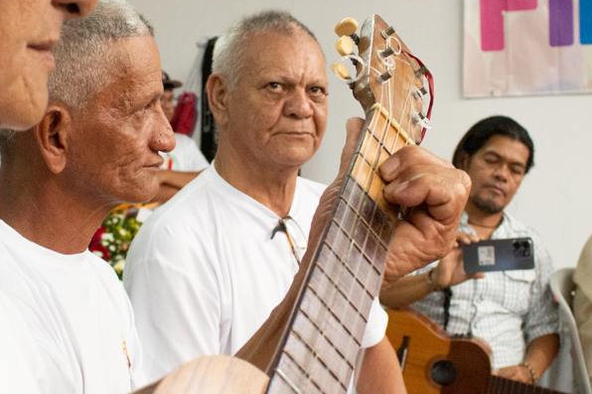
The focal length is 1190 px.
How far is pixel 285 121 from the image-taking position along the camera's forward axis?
8.75ft

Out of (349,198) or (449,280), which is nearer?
(349,198)

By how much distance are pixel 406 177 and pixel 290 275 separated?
0.91 meters

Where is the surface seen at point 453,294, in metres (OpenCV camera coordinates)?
(0.56, 0.35, 4.26)

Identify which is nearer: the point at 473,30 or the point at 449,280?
the point at 449,280

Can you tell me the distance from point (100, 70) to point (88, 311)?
418 millimetres

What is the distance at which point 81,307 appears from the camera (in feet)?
5.64

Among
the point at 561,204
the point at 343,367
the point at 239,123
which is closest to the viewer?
the point at 343,367

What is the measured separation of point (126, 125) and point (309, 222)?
87 centimetres

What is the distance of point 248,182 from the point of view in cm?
262

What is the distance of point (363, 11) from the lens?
5808 mm

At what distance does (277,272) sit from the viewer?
8.06ft

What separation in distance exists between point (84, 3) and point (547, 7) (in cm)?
482

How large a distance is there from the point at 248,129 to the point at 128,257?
43cm

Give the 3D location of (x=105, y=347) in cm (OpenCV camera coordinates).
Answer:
(-28, 22, 170)

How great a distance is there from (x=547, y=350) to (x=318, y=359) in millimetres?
3460

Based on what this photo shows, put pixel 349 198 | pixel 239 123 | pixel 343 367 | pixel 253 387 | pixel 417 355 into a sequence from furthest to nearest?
1. pixel 417 355
2. pixel 239 123
3. pixel 349 198
4. pixel 343 367
5. pixel 253 387

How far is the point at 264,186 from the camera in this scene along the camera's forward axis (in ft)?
8.64

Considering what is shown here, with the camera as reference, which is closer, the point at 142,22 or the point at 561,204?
the point at 142,22

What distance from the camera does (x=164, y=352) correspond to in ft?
7.37

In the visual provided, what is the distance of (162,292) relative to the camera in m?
2.31

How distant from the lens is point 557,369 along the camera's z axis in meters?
4.51

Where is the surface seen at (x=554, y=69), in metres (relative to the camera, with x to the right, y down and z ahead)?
(1.19, -0.59, 5.58)
